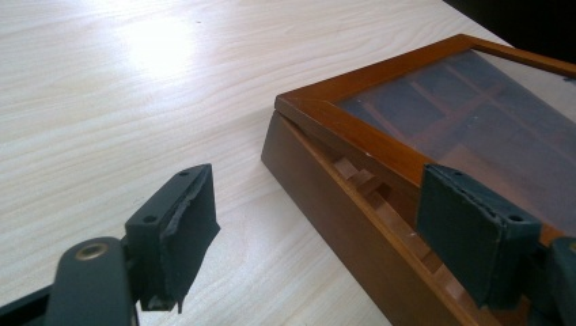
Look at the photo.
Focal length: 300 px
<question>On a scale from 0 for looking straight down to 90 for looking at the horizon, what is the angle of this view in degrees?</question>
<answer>39</answer>
